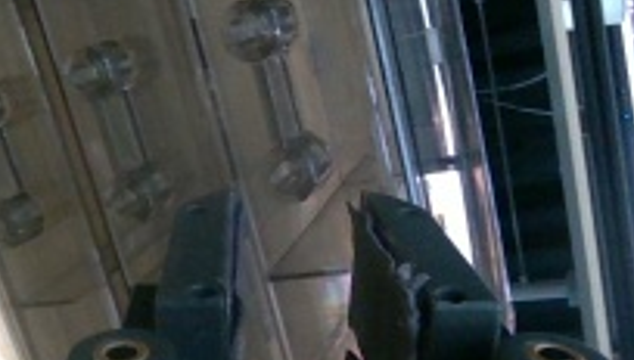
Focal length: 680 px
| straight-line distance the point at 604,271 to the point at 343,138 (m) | 1.40 |
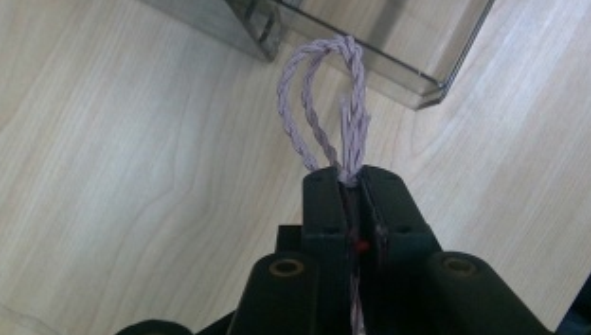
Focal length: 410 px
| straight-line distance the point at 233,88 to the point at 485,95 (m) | 0.14 |
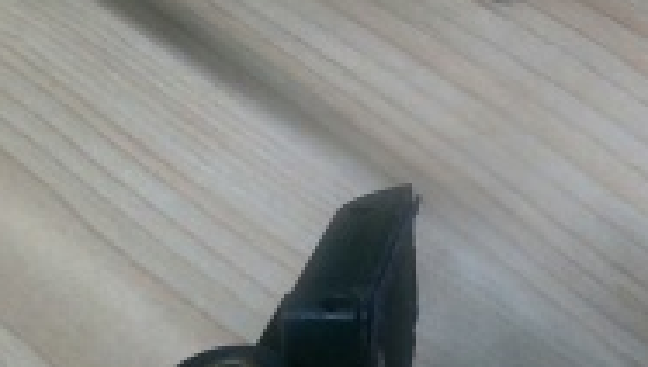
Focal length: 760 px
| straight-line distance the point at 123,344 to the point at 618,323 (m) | 0.08 |
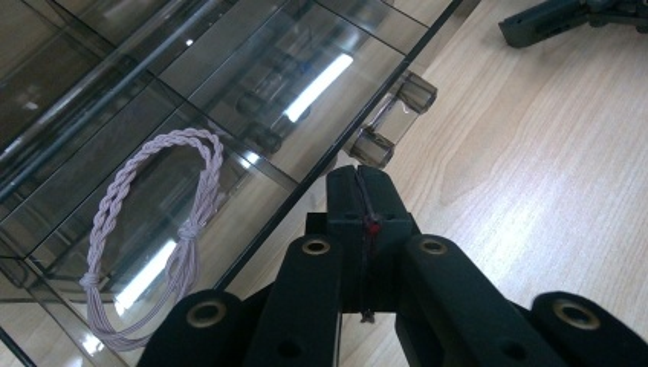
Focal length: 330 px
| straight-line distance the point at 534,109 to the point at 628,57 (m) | 0.08 |
